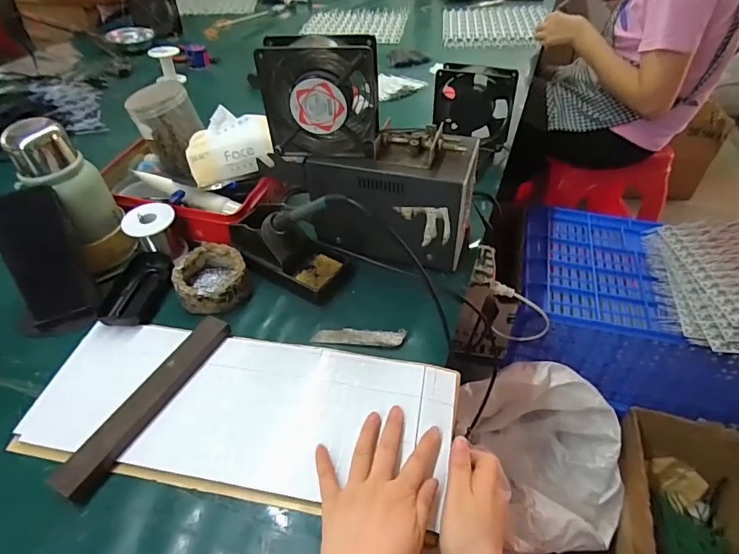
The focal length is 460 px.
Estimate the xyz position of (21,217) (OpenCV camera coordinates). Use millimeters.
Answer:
(-384, -66, 507)

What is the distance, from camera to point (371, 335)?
513 mm

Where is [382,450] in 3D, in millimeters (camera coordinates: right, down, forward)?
(11, 150, 402)

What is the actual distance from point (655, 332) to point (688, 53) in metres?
0.516

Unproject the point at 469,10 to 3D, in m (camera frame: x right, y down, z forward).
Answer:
(0.277, -0.740, 1.294)

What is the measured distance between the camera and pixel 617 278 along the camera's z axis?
99.4 cm

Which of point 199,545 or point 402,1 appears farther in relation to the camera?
point 402,1

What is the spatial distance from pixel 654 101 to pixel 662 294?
1.252ft

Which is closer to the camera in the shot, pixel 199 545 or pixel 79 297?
pixel 199 545

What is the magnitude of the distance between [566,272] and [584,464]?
38.4cm

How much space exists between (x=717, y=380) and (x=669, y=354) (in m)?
0.105

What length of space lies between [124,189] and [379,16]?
3.125 feet

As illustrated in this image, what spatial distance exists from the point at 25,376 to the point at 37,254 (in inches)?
5.37

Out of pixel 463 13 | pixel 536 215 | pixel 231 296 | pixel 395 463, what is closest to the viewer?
pixel 395 463

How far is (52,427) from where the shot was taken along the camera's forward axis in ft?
1.458

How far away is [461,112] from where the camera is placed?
73.4cm

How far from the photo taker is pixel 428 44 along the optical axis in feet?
5.264

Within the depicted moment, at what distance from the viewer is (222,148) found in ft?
1.993

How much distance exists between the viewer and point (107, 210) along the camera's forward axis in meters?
0.581

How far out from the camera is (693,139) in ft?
5.256

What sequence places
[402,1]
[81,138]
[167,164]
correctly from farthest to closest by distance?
[402,1] → [81,138] → [167,164]

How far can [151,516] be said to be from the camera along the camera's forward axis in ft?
1.290

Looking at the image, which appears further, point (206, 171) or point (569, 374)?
point (569, 374)
